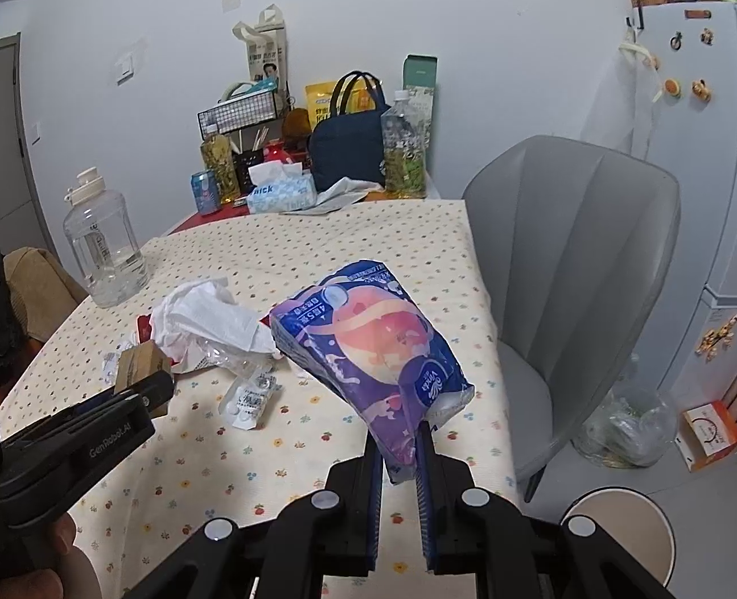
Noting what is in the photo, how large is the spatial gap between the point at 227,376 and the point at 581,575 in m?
0.314

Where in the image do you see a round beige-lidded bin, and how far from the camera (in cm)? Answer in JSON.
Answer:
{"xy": [617, 527], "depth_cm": 43.1}

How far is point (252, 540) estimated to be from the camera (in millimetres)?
63

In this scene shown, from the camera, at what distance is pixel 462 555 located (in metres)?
0.056

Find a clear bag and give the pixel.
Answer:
(622,425)

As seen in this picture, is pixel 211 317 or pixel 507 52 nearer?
pixel 211 317

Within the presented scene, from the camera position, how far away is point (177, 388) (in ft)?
0.958

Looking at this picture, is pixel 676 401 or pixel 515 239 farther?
pixel 676 401

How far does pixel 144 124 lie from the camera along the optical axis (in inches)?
38.91

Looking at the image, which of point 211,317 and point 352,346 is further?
point 211,317

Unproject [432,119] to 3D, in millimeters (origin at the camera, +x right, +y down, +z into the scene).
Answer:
(185, -567, 974)

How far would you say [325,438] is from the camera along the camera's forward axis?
0.773 ft

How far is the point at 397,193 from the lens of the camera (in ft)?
2.311

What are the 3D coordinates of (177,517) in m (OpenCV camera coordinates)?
(-0.138, 0.145, 0.181)

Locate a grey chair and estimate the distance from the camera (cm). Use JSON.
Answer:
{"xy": [571, 271], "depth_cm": 56.0}

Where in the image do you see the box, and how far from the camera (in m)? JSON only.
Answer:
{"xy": [139, 359], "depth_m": 0.189}

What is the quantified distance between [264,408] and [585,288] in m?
0.542

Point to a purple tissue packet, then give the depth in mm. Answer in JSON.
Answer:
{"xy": [372, 345], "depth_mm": 117}

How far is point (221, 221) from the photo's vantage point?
2.272 feet

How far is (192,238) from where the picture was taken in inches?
26.41

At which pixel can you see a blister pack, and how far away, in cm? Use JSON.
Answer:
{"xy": [250, 402], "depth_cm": 24.1}

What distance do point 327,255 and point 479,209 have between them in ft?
1.237

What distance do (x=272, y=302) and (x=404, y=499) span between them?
10.99 inches
